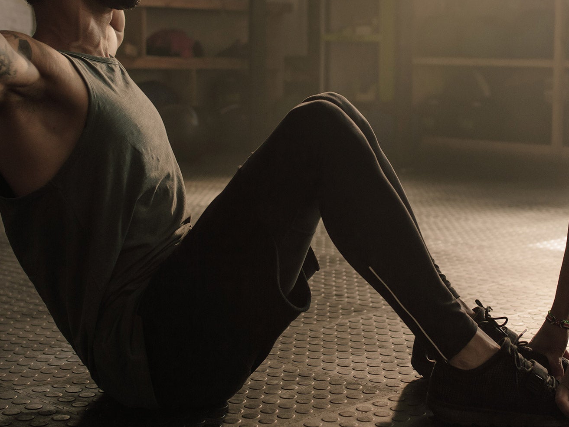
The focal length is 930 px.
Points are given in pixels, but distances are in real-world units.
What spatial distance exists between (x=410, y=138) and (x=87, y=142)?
4.74 meters

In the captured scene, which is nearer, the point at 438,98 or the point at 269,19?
the point at 438,98

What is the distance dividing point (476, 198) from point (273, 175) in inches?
128

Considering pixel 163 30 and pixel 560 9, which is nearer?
pixel 560 9

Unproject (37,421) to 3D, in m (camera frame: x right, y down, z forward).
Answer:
(-0.43, 0.37, 1.73)

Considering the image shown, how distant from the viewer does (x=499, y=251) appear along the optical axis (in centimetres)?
325

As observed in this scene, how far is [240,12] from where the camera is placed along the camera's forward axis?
7645 millimetres

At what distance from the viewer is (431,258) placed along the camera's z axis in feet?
4.58

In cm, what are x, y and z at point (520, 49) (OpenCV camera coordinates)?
(160, -112, 616)

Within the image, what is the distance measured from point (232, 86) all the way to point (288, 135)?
5.89 metres

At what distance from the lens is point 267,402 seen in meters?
1.77

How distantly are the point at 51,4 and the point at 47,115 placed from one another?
28cm

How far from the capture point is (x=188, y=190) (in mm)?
4833

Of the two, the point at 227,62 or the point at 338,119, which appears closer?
the point at 338,119

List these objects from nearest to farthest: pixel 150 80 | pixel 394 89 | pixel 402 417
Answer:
1. pixel 402 417
2. pixel 394 89
3. pixel 150 80

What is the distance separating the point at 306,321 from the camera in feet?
7.73

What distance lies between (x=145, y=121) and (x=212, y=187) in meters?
3.40

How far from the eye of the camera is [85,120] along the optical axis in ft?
4.73

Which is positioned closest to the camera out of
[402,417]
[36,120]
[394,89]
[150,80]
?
[36,120]

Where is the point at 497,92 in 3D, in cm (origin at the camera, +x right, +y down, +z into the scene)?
(149, -84, 637)

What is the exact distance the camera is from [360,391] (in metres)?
1.81

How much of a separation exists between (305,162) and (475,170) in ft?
14.5

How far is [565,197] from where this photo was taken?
4.58 meters
